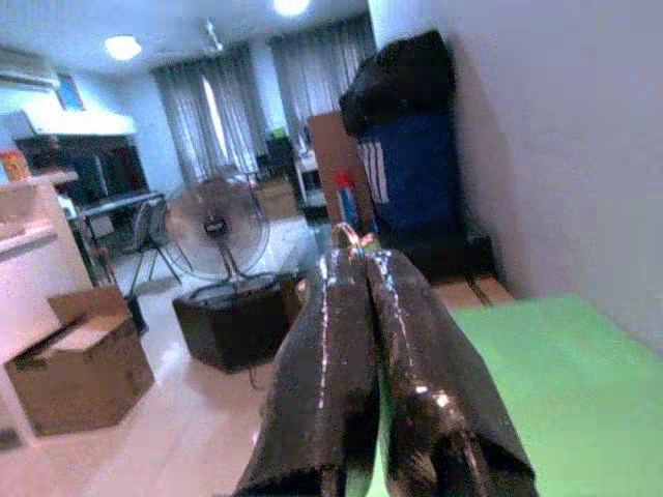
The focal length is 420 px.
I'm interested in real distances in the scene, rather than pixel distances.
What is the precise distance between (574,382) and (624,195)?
0.687 ft

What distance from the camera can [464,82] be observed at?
3.052 feet

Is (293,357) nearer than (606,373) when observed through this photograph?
Yes

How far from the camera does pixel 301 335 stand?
65mm

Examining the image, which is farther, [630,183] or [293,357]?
[630,183]

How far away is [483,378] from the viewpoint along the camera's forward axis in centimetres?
6.3

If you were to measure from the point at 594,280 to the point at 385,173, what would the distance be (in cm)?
63.5

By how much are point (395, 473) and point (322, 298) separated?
1.13 inches

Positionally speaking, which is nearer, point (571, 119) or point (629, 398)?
point (629, 398)

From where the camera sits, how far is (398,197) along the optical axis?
3.666ft

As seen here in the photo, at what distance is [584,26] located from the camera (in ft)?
1.543

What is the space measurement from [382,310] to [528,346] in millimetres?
513

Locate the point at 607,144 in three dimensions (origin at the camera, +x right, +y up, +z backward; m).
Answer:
(0.308, 0.115, -0.469)

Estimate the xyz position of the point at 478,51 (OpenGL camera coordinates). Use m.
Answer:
(0.286, 0.384, -0.823)

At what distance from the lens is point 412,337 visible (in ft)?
0.211

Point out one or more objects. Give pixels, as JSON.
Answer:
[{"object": "metal key ring", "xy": [344, 241]}]

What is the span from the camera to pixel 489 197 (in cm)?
90.0

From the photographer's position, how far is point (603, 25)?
0.438 metres
